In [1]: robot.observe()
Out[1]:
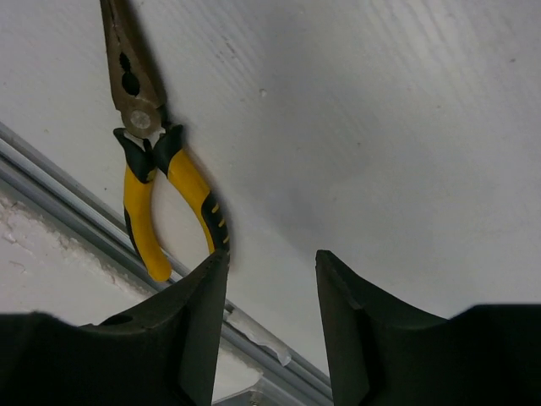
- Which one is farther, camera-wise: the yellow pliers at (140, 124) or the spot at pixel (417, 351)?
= yellow pliers at (140, 124)
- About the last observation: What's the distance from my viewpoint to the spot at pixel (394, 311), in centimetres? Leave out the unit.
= 7.7
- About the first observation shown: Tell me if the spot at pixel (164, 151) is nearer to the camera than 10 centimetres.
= No
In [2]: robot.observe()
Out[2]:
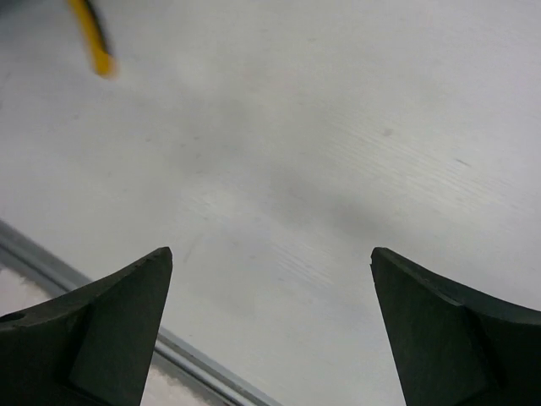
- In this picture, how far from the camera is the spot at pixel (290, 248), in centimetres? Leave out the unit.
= 30.3
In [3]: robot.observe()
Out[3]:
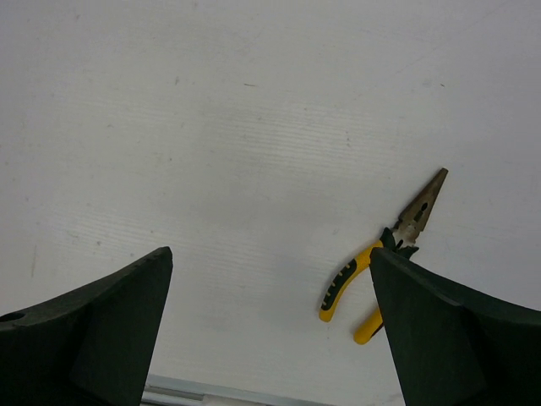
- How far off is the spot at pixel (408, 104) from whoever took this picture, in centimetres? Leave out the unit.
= 28.2
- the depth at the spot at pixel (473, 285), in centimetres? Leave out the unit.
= 29.1
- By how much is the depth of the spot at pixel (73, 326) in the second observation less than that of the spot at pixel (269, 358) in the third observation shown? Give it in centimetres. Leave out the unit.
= 22.4
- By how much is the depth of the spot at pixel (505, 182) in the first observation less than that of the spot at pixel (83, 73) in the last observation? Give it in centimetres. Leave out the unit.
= 13.0
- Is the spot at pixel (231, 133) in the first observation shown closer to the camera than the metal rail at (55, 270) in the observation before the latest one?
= Yes
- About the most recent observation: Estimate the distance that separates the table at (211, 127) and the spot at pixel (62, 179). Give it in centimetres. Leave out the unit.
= 14.1
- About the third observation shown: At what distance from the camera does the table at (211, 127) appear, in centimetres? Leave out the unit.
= 28.6
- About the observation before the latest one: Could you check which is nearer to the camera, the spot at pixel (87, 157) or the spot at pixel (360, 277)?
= spot at pixel (360, 277)
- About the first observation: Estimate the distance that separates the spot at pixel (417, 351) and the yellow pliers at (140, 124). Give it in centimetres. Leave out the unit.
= 14.1
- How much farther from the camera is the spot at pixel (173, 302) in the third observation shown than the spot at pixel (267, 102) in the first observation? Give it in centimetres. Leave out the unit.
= 15.1
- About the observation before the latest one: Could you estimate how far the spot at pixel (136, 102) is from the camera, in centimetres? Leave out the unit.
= 32.1
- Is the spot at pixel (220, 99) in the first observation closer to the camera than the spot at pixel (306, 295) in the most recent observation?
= Yes
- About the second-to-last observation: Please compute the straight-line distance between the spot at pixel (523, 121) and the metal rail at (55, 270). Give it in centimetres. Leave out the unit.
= 46.3
